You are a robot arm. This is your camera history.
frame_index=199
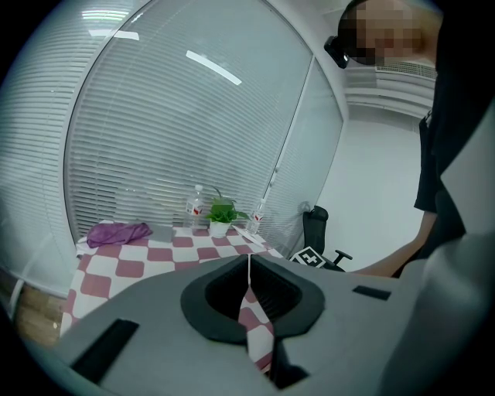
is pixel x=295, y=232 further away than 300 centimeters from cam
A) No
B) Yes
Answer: A)
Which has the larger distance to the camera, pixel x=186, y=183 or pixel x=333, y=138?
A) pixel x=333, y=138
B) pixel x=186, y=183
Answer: A)
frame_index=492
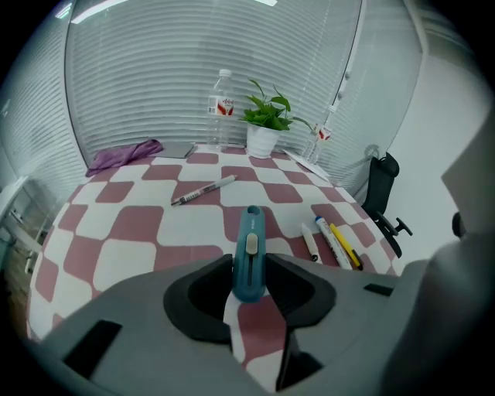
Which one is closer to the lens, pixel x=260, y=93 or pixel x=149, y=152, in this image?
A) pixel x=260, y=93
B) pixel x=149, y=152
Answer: B)
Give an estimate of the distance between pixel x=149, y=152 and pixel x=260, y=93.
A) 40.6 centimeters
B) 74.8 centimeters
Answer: A)
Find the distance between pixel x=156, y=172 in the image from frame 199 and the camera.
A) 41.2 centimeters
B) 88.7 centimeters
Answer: A)
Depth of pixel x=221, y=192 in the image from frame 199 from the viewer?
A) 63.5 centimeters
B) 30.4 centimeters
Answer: A)
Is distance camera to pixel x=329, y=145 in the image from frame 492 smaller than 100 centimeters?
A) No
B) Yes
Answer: B)
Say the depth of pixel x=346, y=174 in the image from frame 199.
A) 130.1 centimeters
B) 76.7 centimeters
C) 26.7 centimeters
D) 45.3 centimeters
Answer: A)
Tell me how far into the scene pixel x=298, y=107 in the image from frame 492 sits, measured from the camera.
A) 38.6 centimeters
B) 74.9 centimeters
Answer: A)
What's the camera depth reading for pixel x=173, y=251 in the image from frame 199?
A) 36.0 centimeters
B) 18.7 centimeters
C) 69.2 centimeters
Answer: A)
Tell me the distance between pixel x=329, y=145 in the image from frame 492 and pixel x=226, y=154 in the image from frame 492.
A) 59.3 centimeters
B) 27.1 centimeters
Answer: A)
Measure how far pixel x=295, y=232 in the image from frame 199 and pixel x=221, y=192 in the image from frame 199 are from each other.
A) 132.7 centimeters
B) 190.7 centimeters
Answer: A)
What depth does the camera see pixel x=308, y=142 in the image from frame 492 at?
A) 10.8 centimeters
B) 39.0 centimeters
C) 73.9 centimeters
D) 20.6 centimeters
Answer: B)
